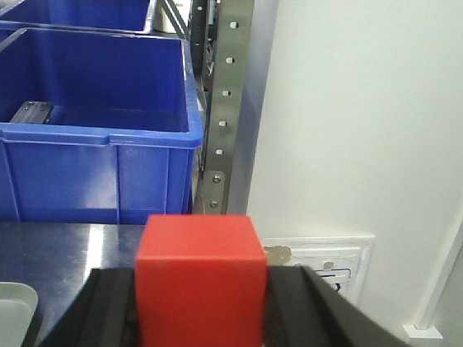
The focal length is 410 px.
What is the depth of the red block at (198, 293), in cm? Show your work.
Physical span: about 3.3 cm
Edges: (136, 293), (264, 293)
Span in pixels = 264 - 136 = 128 px
Distance from the camera = focal length * physical span / span in pixels = 410 * 3.3 / 128 = 10.6 cm
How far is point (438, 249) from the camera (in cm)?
92.3
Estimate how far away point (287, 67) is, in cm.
71.5
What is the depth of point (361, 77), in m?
0.733
